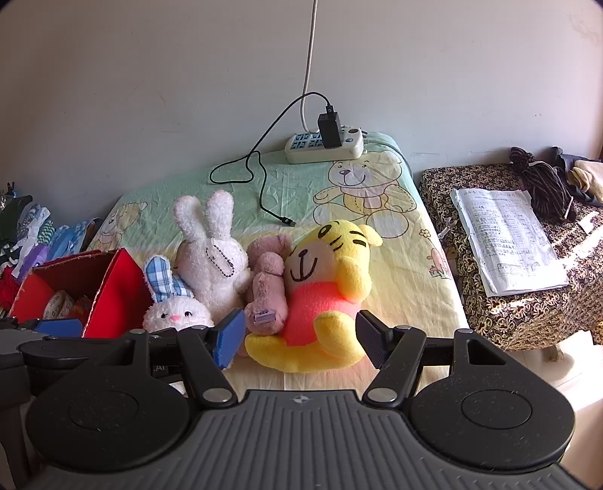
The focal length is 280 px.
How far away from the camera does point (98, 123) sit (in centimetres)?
56.7

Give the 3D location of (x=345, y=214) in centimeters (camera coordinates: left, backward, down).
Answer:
(-6.9, -45.3, -4.9)

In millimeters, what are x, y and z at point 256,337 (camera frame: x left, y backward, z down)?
(46, -267, 92)

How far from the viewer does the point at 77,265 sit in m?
0.33

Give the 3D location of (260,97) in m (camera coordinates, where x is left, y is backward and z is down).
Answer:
(0.094, -0.569, -0.331)

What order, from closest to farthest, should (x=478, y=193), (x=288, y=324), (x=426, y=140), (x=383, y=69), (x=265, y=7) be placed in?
(x=288, y=324) → (x=265, y=7) → (x=383, y=69) → (x=478, y=193) → (x=426, y=140)

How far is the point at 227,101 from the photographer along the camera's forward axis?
571 mm

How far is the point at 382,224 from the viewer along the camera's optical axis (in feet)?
1.38

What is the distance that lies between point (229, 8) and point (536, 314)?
0.84 m

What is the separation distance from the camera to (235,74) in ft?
1.73

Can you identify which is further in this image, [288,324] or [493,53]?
[493,53]

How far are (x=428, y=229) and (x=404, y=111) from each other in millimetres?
354

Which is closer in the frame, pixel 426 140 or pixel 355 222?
pixel 355 222

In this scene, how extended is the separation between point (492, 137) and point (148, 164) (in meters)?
0.96

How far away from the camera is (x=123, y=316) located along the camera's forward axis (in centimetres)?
29.0

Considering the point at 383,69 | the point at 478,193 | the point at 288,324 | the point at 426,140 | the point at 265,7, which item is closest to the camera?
the point at 288,324

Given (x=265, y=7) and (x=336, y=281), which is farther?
(x=265, y=7)

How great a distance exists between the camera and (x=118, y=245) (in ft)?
1.76

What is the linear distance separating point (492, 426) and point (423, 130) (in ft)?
2.33

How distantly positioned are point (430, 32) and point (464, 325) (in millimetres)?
585

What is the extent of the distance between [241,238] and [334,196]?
17.7 cm

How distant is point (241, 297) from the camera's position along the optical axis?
1.012ft

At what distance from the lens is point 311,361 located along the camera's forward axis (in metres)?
0.25
